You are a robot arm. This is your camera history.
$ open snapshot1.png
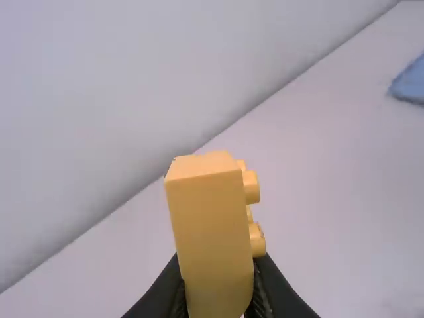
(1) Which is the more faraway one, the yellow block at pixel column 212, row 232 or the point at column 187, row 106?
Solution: The point at column 187, row 106 is farther.
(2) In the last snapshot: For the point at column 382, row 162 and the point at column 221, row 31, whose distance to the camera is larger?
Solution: It would be the point at column 221, row 31.
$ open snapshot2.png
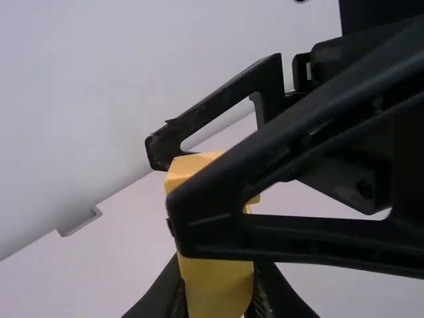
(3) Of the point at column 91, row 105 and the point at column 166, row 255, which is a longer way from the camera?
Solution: The point at column 91, row 105 is the farther one.
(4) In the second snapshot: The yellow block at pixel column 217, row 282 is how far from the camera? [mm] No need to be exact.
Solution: Looks like 70 mm.
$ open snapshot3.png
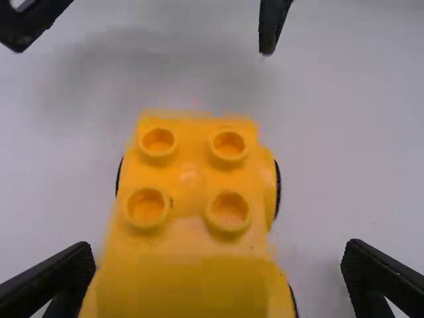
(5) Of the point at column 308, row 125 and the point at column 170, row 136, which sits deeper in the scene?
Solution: The point at column 308, row 125.
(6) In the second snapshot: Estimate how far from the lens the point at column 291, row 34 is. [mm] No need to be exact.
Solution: The camera is 748 mm from the point at column 291, row 34.
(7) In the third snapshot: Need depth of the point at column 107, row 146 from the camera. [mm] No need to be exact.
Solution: About 136 mm from the camera.
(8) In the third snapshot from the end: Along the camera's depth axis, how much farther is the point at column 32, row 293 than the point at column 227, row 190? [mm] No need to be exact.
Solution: Approximately 291 mm.
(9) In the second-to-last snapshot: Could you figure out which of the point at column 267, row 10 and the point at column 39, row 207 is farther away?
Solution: It's the point at column 267, row 10.
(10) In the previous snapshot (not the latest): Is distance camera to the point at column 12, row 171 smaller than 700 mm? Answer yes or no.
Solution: yes
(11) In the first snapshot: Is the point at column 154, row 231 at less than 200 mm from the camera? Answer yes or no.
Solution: no
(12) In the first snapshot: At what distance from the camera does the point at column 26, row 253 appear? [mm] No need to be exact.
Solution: It's 396 mm away.
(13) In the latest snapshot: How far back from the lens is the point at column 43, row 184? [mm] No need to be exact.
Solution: It's 121 mm away.
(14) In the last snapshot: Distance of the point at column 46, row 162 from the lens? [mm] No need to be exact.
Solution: The camera is 128 mm from the point at column 46, row 162.
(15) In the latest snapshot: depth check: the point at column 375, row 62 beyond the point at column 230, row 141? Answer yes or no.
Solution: yes
